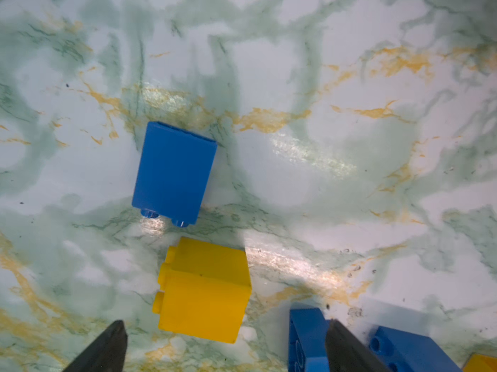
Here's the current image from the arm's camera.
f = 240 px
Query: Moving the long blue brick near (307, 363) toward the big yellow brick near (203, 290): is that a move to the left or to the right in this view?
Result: left
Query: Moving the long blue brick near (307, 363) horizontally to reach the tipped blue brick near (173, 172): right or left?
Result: left
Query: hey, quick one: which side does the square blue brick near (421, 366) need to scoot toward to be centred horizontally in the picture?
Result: left
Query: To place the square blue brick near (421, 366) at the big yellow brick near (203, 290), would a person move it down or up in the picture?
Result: up
